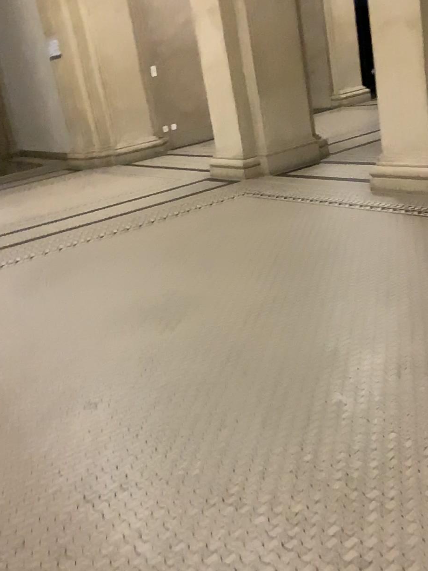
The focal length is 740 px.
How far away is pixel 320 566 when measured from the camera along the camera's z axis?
1943 mm

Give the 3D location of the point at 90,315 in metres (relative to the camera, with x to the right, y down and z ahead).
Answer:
(-0.72, 0.18, 4.35)

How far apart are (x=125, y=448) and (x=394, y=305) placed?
1.60m

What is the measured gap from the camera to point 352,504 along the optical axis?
2176mm

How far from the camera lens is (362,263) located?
4.35 m

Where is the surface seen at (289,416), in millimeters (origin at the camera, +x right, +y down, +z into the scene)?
(284, 496, 2766)

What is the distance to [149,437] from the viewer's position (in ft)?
9.21

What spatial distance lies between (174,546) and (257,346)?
4.74 ft

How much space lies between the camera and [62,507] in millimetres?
2453

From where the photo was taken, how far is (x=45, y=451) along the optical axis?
2861 mm

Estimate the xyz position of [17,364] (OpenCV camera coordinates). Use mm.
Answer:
(-1006, 405, 3825)

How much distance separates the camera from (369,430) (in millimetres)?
2562

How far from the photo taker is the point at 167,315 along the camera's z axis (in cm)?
412

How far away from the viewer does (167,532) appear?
87.2 inches
